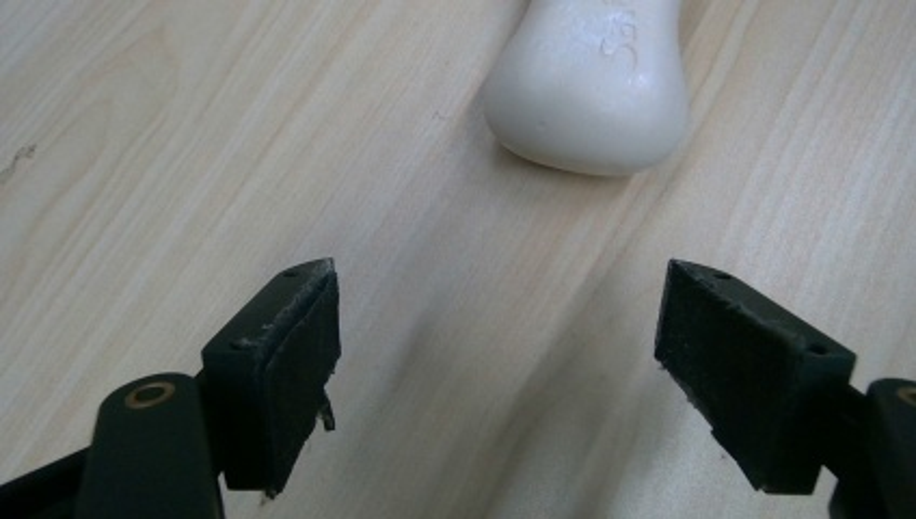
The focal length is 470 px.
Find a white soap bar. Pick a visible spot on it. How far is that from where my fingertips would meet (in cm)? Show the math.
Where the fingertips would meet: at (498, 290), depth: about 11.4 cm
White soap bar: at (584, 87), depth: about 11.1 cm
Ahead = object depth - fingertip depth = 11.1 - 11.4 = -0.3 cm
Right of the fingertips: about 2.0 cm
Down from the fingertips: about -4.8 cm
Straight-line distance = sqrt(ahead^2 + right^2 + down^2) = sqrt((-0.3)^2 + 2.0^2 + (-4.8)^2) = 5.2 cm
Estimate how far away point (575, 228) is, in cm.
13.6
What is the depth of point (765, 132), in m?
0.136
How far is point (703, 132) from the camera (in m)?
0.138
